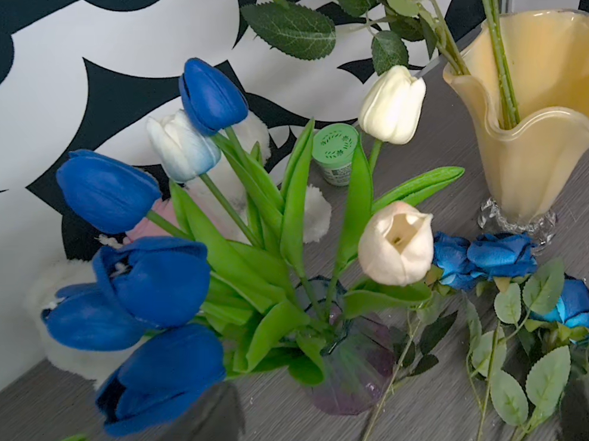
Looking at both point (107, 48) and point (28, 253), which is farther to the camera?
point (28, 253)

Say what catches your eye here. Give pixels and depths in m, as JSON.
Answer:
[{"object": "blue tulips", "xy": [155, 280], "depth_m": 0.171}]

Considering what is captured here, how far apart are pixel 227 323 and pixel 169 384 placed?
70mm

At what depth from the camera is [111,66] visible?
44.1 cm

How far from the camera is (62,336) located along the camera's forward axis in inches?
8.63

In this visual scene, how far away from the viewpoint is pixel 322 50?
9.41 inches

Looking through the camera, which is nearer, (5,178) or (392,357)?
(392,357)

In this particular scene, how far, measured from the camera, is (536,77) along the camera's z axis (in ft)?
1.02

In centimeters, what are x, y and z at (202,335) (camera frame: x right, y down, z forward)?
(-3.6, 4.4, 18.6)

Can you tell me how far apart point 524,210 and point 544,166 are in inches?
3.45

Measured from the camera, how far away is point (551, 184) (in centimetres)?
30.9

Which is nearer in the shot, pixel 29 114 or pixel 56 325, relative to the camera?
pixel 56 325

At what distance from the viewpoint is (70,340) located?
0.722 ft

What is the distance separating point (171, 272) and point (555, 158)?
0.28 metres

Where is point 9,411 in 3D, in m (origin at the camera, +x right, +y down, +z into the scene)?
(-0.303, 0.195, 0.558)

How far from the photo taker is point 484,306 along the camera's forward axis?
395mm

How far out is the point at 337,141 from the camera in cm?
53.3

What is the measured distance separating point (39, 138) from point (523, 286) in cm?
48.9
